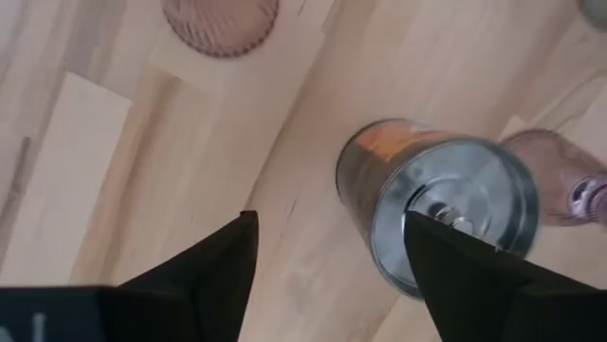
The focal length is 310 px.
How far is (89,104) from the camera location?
193mm

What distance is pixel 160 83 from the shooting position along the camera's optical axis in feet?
0.63

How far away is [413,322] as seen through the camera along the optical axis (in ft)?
0.81

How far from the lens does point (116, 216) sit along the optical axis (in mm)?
212

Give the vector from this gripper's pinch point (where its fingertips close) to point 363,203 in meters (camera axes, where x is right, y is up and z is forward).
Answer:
(0.017, 0.005, 0.034)

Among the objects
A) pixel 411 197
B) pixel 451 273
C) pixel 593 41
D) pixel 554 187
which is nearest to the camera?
pixel 451 273

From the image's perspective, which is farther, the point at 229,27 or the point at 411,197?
the point at 229,27

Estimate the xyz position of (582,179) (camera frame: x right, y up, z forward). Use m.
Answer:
(0.157, -0.003, 0.173)

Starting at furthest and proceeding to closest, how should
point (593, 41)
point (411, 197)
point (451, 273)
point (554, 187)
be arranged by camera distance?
point (593, 41)
point (554, 187)
point (411, 197)
point (451, 273)

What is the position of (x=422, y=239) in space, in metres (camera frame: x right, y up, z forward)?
(0.035, -0.020, 0.093)

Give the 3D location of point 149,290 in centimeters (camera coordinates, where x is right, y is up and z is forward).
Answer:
(-2.8, -2.1, 5.5)

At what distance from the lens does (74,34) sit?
0.601 ft

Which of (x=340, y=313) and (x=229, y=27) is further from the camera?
(x=340, y=313)

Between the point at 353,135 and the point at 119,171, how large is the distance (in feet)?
0.52

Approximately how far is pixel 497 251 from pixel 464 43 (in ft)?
0.56

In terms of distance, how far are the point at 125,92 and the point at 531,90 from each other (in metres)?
0.27

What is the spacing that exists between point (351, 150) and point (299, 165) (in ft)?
0.12

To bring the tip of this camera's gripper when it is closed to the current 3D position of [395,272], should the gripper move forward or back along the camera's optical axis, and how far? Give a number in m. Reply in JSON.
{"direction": "forward", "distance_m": 0.023}

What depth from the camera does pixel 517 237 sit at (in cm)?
13.8

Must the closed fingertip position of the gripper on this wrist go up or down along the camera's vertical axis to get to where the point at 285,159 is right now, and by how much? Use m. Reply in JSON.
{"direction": "up", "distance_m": 0.029}

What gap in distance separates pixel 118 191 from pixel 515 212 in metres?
0.23

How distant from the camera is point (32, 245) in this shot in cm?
21.3

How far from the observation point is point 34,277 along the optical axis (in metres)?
0.22

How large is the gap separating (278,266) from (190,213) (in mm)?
75

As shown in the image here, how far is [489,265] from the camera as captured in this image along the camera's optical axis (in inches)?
2.62

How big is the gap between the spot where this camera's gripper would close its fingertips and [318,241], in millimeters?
120

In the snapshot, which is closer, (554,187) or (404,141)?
(404,141)
